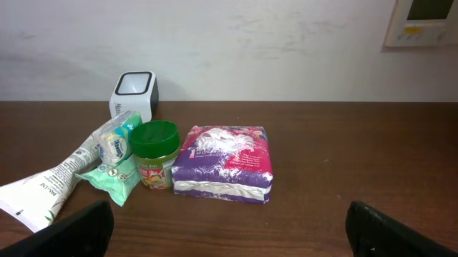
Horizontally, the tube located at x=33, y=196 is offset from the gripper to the left.
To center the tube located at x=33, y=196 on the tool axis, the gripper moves 23.4 cm to the left and 12.0 cm down.
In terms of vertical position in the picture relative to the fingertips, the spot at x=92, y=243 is further down.
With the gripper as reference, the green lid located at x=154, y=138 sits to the left.
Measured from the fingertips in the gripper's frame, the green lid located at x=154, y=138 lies 9.7 cm to the left, 7.0 cm down and 20.2 cm forward.
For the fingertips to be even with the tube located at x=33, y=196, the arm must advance 14.4 cm.
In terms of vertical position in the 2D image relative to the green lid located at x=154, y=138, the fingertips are further down.
